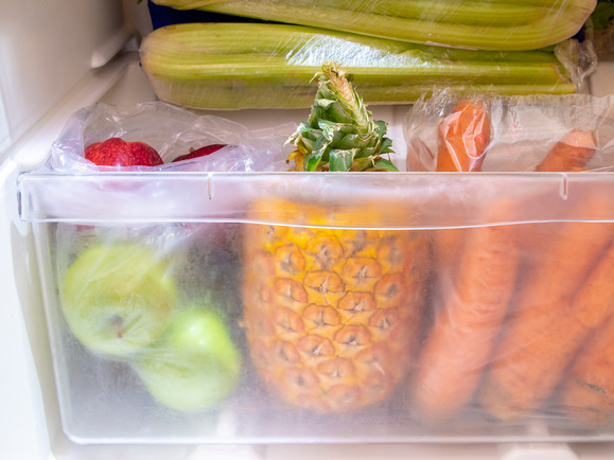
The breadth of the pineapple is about eleven centimetres.
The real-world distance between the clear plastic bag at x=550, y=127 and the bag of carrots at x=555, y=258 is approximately eleven centimetres.
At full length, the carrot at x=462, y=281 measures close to twenty centimetres.
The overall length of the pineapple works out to twenty-one centimetres.
